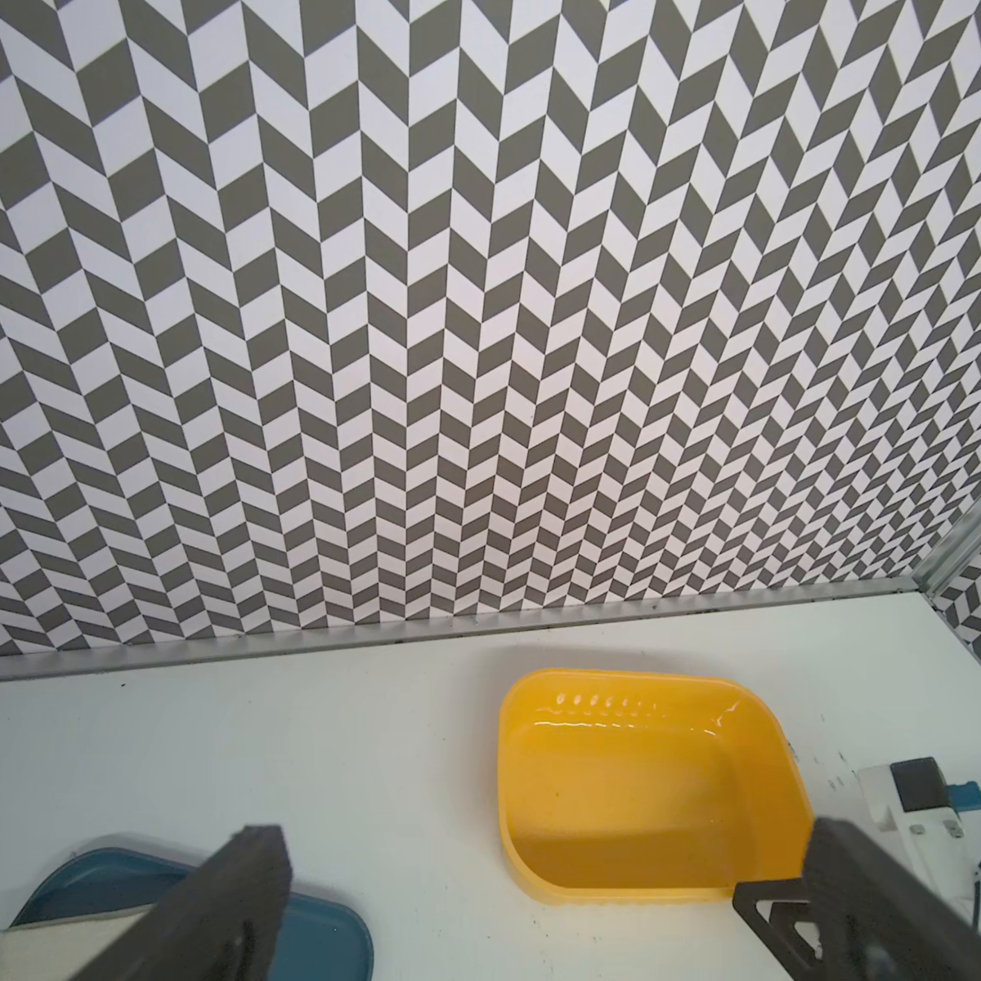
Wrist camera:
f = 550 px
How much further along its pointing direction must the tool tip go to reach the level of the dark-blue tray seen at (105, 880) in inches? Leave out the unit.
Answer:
6.4
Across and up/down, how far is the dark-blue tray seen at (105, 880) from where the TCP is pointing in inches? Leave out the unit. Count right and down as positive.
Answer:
[-10.7, +11.3]
